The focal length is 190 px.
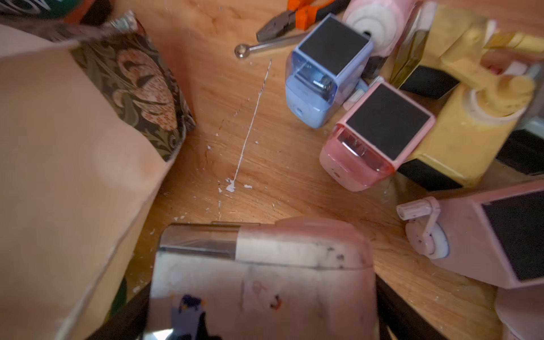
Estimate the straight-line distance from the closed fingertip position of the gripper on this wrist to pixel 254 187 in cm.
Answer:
13.6

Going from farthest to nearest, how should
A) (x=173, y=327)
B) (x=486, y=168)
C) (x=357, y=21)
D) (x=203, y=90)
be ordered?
(x=203, y=90)
(x=357, y=21)
(x=486, y=168)
(x=173, y=327)

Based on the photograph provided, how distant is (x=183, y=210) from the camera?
23.4 centimetres

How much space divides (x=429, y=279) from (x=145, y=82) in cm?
31.1

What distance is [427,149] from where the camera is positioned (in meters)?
0.151

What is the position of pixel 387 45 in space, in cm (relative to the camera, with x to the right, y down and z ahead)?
(11.8, -11.0, 18.5)

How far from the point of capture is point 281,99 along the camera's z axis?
25.1 cm

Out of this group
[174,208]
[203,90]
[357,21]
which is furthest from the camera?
[203,90]

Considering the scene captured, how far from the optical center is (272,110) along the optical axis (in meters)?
0.249

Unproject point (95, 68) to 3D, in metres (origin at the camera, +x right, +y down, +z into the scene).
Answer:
(-0.123, -0.065, 0.136)

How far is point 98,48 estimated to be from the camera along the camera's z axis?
138 millimetres

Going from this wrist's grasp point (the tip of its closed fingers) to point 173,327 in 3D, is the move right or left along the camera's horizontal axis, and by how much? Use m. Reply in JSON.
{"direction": "left", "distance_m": 0.031}

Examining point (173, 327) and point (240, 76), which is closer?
point (173, 327)

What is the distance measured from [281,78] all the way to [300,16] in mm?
82

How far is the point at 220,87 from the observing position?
271 millimetres

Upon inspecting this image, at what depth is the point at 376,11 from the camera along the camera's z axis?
168mm

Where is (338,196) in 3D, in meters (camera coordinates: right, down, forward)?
(0.079, 0.031, 0.210)

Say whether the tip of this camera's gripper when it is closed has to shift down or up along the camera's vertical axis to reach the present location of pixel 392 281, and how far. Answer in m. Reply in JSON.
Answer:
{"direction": "down", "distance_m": 0.053}

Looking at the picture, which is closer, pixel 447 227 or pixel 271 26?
pixel 447 227

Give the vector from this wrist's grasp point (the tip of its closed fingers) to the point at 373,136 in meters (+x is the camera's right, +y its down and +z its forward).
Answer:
(0.080, -0.072, 0.047)

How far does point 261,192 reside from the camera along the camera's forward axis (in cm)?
22.5

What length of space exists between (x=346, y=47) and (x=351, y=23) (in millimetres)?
39

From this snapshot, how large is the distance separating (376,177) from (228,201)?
157 millimetres

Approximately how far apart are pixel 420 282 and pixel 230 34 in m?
0.372

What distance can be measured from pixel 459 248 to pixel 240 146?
0.220 m

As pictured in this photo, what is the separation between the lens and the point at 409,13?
0.171 m
